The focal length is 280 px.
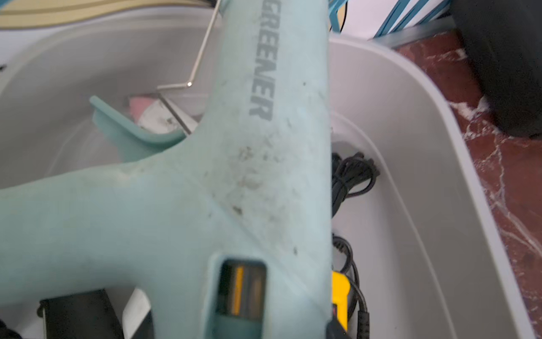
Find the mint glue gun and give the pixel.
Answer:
[227, 197]

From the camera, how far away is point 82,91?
0.215 m

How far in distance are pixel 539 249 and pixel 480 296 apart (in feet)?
0.536

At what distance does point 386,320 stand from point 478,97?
262 millimetres

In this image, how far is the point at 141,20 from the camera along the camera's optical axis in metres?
0.199

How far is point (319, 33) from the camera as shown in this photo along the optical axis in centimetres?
11.4

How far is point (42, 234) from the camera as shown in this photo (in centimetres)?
7.4

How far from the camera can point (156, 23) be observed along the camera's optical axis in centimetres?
20.0

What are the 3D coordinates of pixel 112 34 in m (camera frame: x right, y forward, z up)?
(-0.119, 0.192, 0.094)

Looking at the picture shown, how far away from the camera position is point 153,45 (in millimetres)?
209

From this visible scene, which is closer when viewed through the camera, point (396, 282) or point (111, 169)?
point (111, 169)

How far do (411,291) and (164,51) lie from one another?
0.260 meters

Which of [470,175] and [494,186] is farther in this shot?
[494,186]

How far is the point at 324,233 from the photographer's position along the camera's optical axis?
0.079m

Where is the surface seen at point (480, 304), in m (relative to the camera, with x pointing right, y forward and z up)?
(0.123, 0.194, -0.074)

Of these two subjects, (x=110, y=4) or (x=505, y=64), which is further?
(x=505, y=64)

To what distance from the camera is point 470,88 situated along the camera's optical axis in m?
0.354
